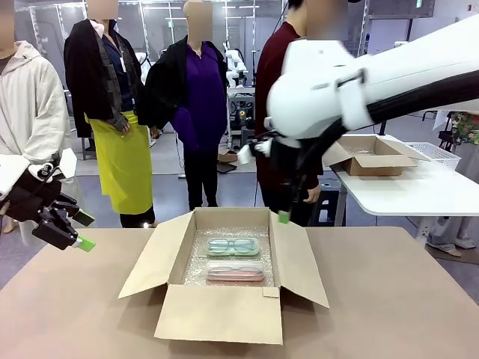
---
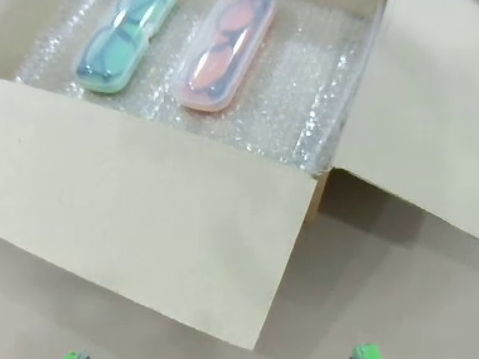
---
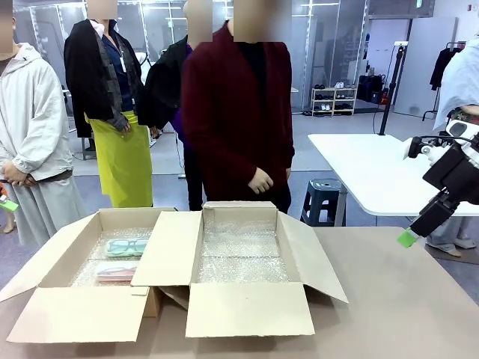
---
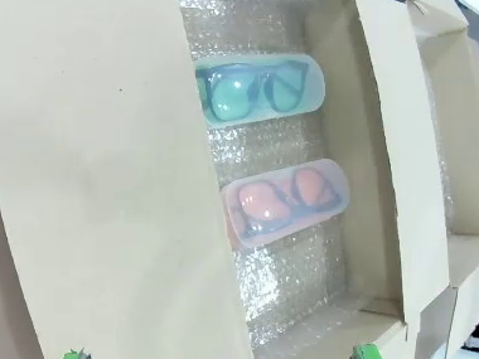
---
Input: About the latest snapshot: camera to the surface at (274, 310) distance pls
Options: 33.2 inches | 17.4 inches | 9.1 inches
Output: 17.4 inches
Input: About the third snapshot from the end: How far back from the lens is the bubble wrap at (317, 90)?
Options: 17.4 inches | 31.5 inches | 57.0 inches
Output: 17.4 inches
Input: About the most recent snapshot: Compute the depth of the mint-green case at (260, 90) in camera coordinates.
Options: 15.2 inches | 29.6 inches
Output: 15.2 inches
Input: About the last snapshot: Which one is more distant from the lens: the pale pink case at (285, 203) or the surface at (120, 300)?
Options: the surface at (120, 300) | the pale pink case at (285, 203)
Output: the pale pink case at (285, 203)
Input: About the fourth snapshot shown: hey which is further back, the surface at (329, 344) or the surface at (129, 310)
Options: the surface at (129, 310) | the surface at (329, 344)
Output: the surface at (329, 344)
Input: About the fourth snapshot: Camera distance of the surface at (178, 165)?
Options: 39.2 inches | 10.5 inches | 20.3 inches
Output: 10.5 inches
